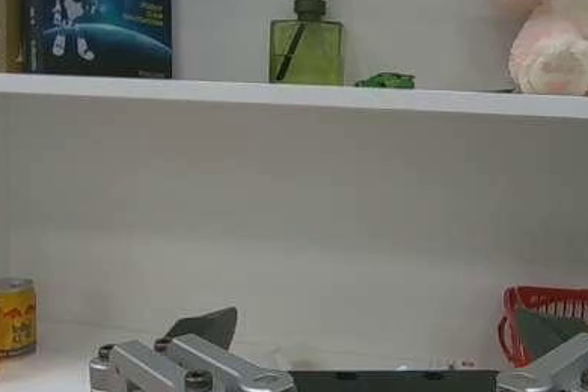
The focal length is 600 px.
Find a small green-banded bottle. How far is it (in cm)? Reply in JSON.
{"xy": [315, 62], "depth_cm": 73.1}
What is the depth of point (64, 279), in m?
0.853
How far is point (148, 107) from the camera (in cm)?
60.7
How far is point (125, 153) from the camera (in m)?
0.820
